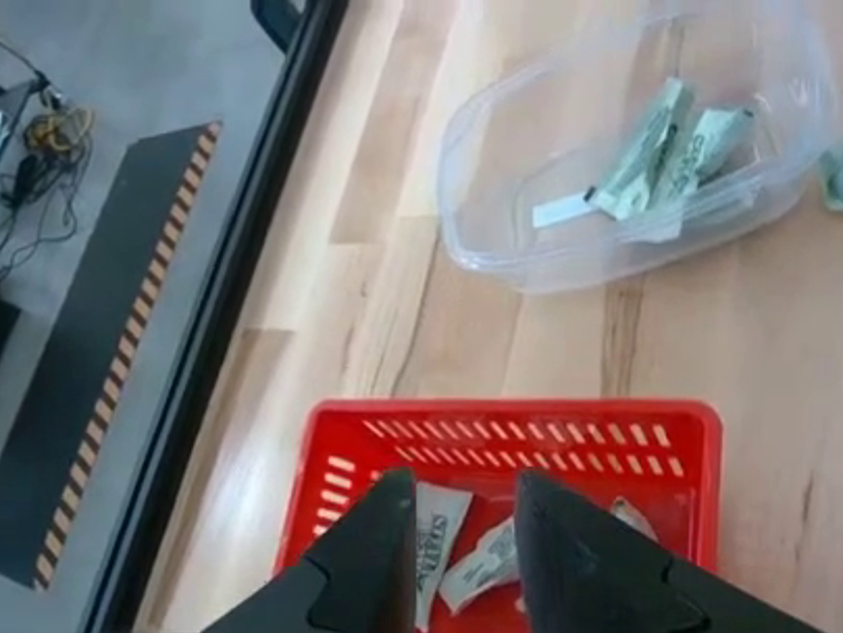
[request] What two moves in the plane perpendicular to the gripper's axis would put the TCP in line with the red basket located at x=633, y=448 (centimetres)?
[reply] 6.5 centimetres right / 4.2 centimetres down
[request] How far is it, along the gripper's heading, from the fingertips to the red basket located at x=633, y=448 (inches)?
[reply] 4.2 inches
